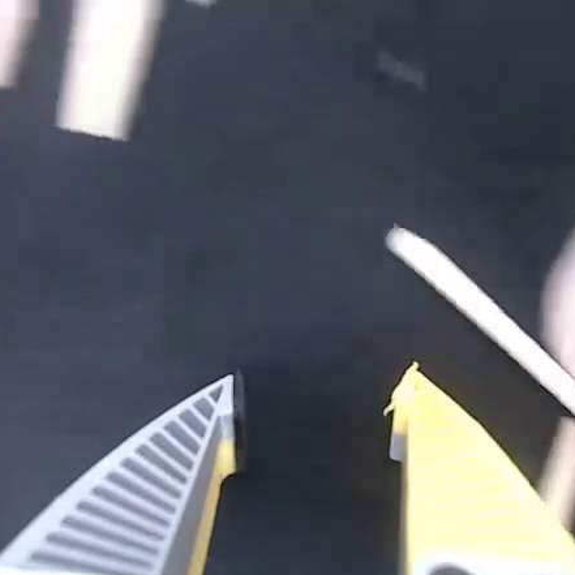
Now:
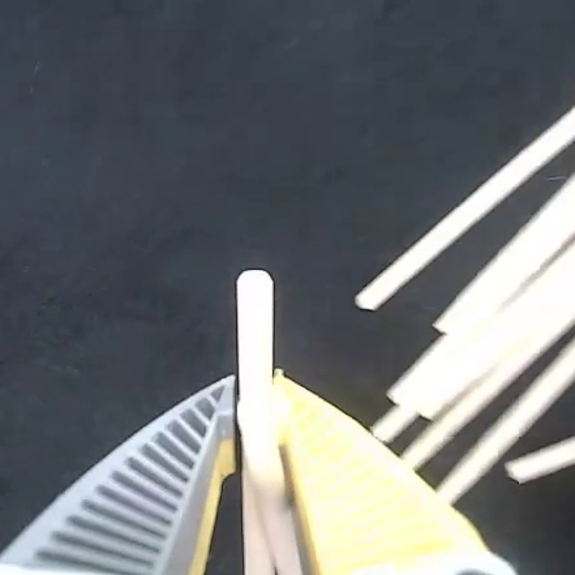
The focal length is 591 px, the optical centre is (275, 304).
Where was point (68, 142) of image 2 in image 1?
out of view
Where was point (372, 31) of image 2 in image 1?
out of view
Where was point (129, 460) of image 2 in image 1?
on the gripper
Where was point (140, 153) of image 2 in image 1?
out of view
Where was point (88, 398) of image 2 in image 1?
out of view
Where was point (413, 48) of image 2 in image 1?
out of view
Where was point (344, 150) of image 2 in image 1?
out of view
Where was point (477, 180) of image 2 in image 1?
out of view
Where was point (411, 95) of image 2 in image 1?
out of view
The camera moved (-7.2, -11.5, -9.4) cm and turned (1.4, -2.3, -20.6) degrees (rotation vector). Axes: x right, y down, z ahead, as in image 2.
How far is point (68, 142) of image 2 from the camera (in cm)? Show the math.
In image 1: out of view, so can't triangulate
Depth ≈ 20.4 cm
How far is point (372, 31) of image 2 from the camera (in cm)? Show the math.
In image 1: out of view, so can't triangulate
Depth ≈ 20.1 cm
